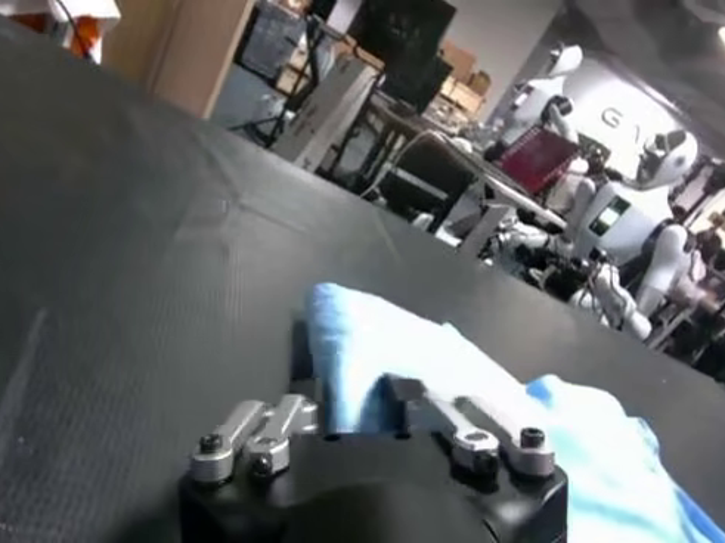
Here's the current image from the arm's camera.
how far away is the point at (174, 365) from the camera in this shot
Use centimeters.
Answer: It's roughly 21.1 cm from the lens.
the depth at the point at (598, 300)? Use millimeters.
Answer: Around 1695 mm.
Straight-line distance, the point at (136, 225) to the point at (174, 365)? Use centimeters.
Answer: Close to 11.2 cm.
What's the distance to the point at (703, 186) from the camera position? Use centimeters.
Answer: Depth: 240.3 cm.
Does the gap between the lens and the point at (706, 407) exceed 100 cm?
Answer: no
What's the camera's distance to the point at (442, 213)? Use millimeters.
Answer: About 2528 mm from the camera.
